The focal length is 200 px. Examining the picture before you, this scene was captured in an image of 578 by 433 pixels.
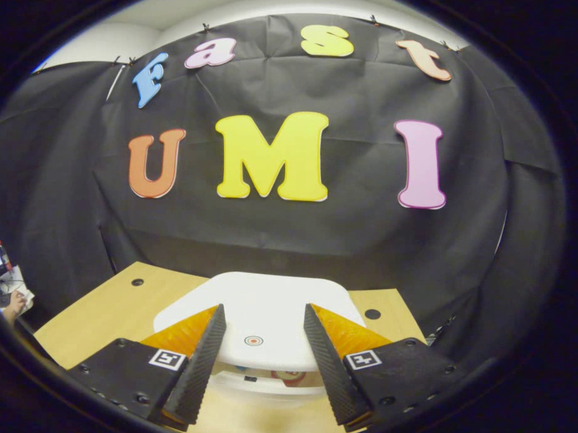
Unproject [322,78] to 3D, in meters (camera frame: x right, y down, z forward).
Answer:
(0.128, -0.519, 0.496)

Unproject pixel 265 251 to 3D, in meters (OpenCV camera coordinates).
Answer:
(-0.076, 0.136, 0.656)

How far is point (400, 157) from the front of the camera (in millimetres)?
496

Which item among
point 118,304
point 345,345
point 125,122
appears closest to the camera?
point 345,345

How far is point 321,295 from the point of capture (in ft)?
0.805

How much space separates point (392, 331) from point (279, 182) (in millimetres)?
639

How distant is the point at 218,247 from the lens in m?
0.671

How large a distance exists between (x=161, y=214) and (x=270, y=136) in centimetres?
53.0

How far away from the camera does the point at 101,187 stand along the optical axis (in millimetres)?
647

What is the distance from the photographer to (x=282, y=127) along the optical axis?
548 mm

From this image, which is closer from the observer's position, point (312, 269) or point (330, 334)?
point (330, 334)

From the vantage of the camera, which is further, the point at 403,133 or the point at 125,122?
the point at 125,122

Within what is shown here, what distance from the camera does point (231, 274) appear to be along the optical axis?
288 millimetres

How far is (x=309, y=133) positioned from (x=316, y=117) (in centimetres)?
6.7

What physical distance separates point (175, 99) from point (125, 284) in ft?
2.904

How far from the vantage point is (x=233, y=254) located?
67.2cm

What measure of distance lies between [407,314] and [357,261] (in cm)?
30.0

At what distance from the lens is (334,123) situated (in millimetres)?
524

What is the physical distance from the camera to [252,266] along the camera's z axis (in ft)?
2.216

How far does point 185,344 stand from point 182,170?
690mm

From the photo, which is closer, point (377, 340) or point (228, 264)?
point (377, 340)

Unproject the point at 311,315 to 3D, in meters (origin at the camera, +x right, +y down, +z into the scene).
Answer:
(0.019, 0.087, 0.136)

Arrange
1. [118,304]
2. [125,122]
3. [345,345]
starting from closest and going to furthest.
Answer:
[345,345] < [118,304] < [125,122]
